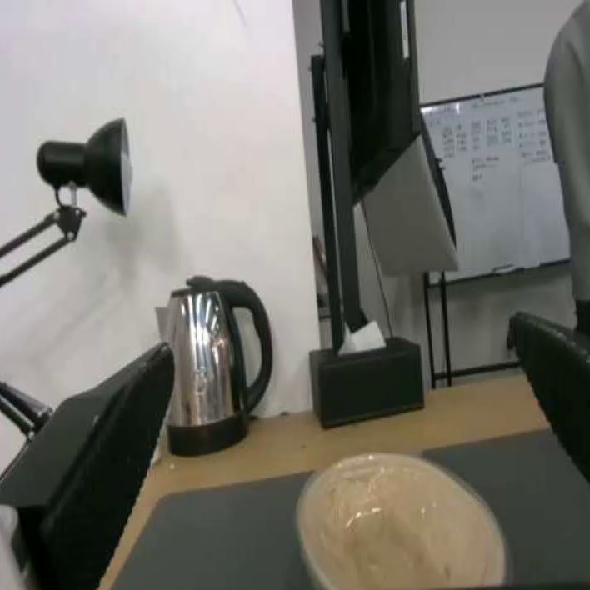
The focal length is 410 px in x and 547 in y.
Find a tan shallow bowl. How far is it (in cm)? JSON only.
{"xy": [390, 523], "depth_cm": 37.2}
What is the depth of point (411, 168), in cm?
173.3
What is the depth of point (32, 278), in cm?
83.2
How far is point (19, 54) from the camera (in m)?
0.809
